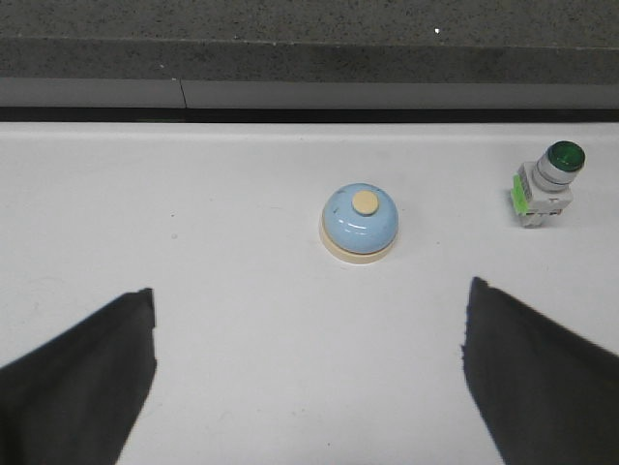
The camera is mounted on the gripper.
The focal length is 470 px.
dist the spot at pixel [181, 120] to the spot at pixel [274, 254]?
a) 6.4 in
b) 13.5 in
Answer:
a
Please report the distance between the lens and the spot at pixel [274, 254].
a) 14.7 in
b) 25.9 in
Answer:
a
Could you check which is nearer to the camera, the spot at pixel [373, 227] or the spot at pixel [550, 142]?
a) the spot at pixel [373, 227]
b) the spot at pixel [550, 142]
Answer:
a
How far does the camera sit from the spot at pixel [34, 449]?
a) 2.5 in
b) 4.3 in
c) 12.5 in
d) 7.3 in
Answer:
a
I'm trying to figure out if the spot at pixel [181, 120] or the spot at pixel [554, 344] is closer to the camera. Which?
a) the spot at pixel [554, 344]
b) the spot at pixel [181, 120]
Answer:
a
